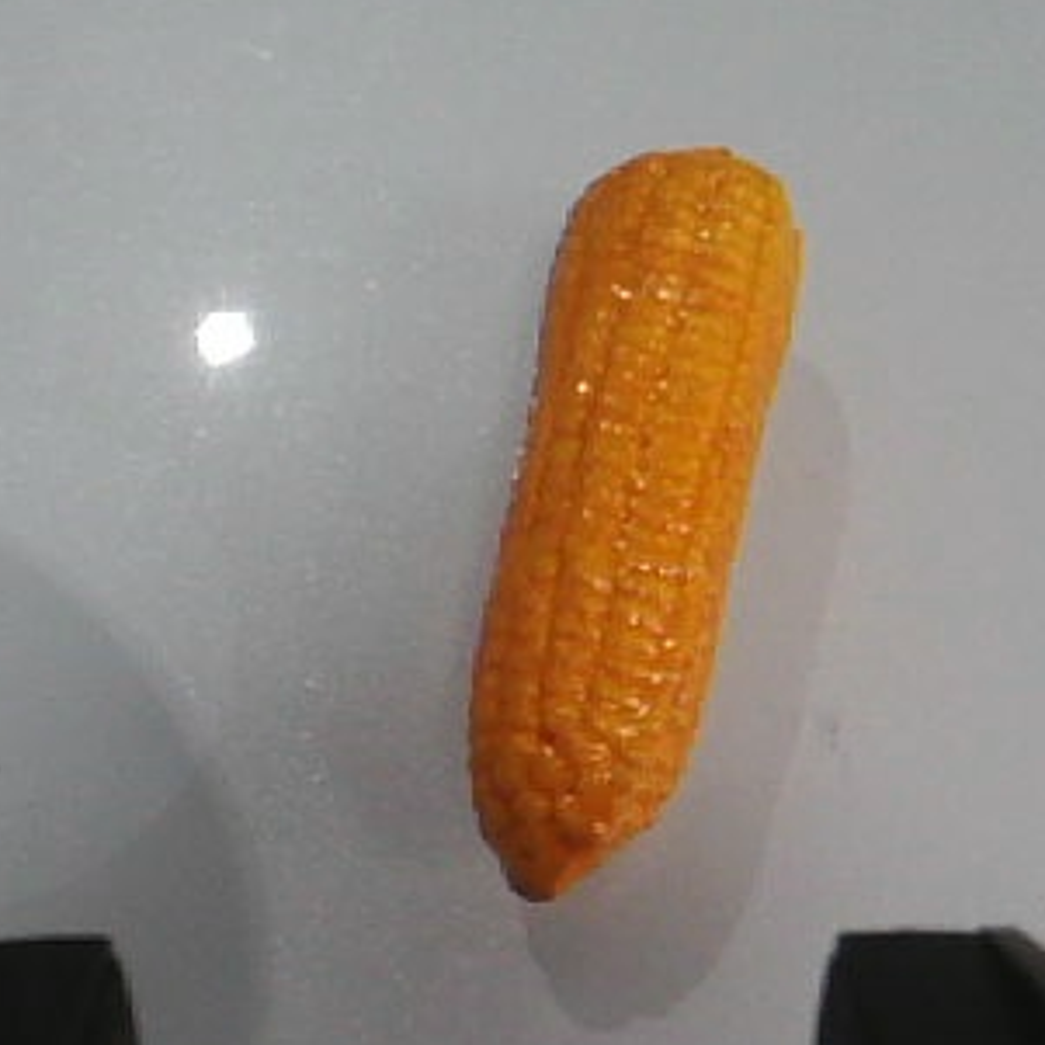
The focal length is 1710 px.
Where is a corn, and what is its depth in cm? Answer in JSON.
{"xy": [664, 341], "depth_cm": 28.6}
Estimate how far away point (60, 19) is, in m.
0.379
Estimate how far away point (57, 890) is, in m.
0.306
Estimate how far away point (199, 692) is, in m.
0.317
